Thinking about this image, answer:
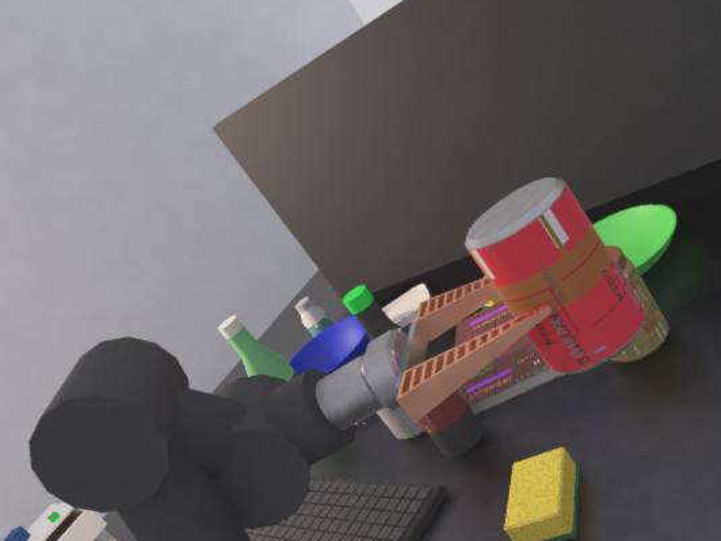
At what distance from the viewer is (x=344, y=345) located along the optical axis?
137.1 centimetres

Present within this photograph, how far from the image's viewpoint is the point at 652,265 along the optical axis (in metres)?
0.976

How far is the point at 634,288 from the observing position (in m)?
0.830

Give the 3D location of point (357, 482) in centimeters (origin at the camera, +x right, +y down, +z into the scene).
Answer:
(-0.4, 26.7, 98.6)

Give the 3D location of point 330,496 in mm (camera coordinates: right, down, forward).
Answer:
(-39, 287, 990)

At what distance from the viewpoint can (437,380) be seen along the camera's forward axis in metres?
0.473

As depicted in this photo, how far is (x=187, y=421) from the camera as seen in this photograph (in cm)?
52.3

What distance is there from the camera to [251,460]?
547 millimetres

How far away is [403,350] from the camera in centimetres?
54.4

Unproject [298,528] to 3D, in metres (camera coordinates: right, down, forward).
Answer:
(-0.077, 0.323, 0.981)

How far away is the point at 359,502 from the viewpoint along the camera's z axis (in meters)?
0.937

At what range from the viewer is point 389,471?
98.8 cm
